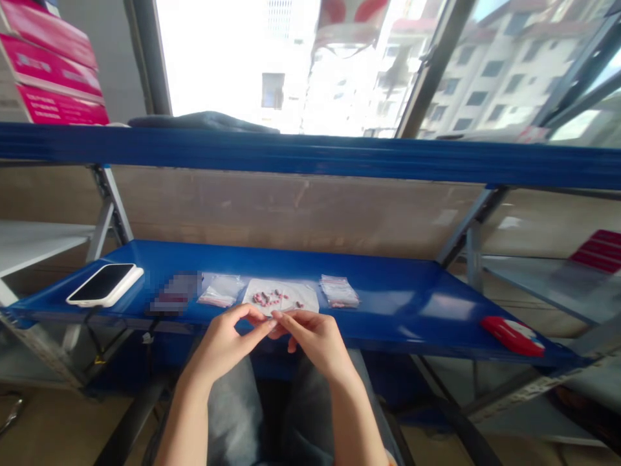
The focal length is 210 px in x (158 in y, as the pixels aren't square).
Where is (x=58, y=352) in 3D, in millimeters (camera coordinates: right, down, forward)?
(-665, 426, 407)

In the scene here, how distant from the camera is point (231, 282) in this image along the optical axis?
482mm

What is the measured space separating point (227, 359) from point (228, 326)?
0.042 metres

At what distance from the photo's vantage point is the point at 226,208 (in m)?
1.183

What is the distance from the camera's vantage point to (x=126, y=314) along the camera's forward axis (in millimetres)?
382

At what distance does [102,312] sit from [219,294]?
0.234 metres

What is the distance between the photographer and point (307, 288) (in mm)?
535

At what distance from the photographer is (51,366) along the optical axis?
1.358 feet

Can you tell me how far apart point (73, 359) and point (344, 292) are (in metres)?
0.812

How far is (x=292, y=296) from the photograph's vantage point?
0.493m

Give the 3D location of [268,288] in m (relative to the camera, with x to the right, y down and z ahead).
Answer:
(-0.108, 0.187, 0.506)

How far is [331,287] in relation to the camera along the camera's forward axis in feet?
1.807

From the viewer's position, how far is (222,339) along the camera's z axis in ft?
0.736

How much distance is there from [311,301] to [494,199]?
2.193 ft

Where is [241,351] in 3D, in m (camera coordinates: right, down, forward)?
(-0.081, 0.187, 0.229)

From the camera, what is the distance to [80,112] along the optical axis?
0.219 metres
